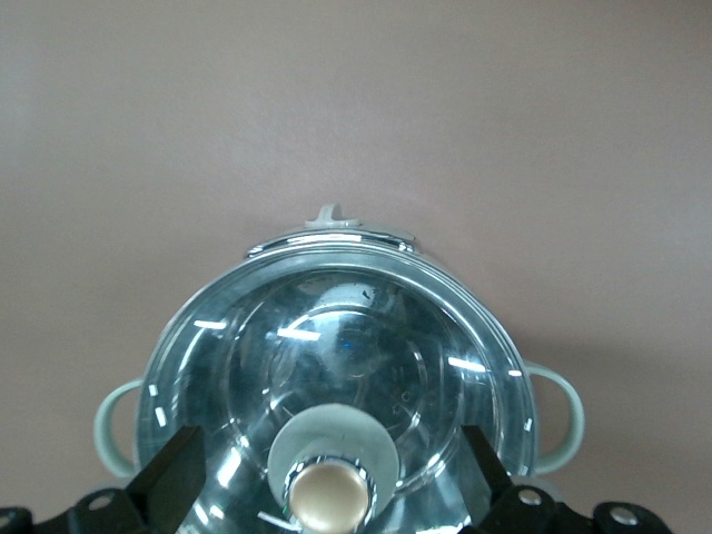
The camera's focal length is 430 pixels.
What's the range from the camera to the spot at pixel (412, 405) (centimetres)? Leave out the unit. 34
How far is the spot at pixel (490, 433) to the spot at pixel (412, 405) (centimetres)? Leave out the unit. 7
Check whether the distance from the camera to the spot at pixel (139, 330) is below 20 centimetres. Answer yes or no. No
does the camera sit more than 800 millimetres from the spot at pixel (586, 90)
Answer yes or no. No
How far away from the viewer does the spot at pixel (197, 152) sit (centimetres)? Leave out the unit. 38
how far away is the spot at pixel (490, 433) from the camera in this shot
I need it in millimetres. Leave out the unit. 278
